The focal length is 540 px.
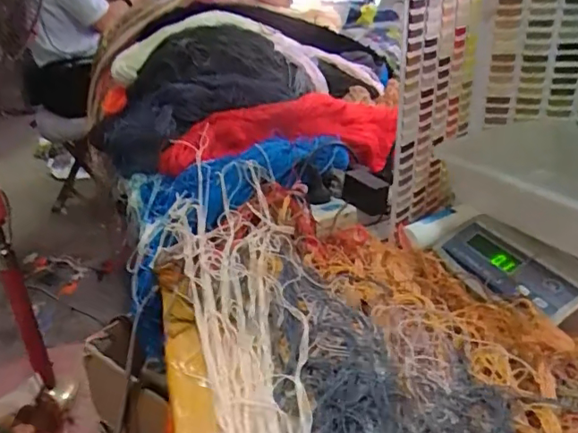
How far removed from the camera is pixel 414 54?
61.1cm

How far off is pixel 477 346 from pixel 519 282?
0.118 metres

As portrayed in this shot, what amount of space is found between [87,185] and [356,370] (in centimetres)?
194.0

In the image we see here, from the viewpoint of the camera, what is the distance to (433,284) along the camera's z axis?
633mm

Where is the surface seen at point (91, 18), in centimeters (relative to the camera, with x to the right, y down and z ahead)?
(-61.2, -61.5, 168.4)

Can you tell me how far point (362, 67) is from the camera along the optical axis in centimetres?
98.3

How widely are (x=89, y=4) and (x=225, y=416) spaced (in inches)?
60.89

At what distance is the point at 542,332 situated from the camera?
0.514 m

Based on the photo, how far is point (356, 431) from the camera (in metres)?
0.434

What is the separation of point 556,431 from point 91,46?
66.67 inches

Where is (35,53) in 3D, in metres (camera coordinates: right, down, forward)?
(-0.883, -0.569, 1.892)

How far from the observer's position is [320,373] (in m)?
0.510

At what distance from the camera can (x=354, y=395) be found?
46.4 cm

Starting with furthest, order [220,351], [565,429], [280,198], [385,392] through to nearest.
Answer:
[280,198], [220,351], [385,392], [565,429]

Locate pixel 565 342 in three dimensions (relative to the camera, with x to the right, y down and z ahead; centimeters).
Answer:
(24.7, 11.2, 48.6)

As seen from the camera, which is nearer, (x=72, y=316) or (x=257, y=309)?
(x=257, y=309)

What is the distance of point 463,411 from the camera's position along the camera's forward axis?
421mm

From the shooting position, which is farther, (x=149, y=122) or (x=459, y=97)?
(x=149, y=122)

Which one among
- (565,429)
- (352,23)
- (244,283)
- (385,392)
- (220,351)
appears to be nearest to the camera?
(565,429)

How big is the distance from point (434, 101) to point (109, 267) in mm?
1390

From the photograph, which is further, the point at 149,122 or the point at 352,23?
the point at 352,23

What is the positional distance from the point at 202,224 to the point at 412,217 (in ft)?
0.933

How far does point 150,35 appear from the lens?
0.988 metres
